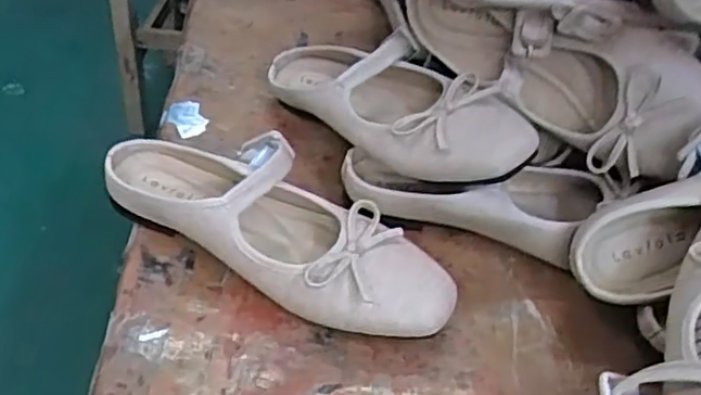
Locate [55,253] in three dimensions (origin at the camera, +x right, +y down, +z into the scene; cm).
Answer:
(-57.1, 10.8, 135.6)

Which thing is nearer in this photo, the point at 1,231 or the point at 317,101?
the point at 317,101

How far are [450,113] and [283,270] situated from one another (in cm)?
14.9

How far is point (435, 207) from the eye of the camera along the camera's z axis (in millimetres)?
454

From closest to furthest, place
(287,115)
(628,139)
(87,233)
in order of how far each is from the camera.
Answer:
(628,139) → (287,115) → (87,233)

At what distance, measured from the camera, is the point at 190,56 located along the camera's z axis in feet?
2.017

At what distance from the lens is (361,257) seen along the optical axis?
0.413 metres

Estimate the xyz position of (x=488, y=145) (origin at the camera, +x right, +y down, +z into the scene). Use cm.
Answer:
(8.4, -3.1, 42.5)

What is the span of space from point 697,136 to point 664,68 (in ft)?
0.147

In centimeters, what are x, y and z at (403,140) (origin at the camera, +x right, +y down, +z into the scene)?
(3.4, -3.6, 44.7)

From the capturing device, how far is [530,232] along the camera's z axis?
1.479 feet

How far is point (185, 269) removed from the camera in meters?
0.451

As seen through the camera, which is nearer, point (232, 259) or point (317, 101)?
point (232, 259)

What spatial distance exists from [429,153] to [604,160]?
0.389 ft

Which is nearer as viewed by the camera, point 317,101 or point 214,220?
point 214,220

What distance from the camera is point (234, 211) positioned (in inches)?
16.29

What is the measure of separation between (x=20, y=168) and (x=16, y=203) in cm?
14.4

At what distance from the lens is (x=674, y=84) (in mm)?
414

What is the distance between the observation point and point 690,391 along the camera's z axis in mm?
321

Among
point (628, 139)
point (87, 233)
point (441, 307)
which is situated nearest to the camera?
point (441, 307)

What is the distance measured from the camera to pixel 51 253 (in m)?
1.356

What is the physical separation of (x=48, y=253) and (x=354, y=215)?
1.094m

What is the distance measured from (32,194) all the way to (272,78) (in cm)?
107.0
